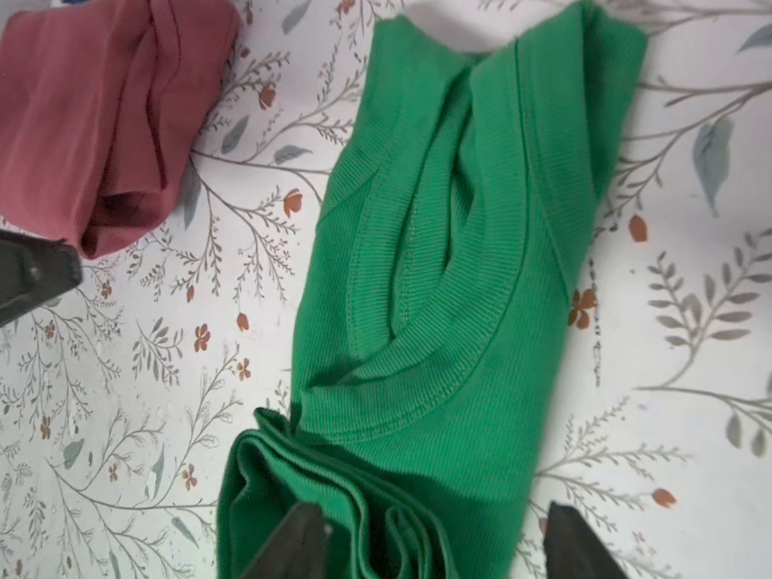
(1) Sideways adjustment for the green cloth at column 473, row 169?
Solution: Should be 2 centimetres to the right.
(2) Forward distance along the approach axis, fingertips to the green cloth?
Solution: 14 centimetres more.
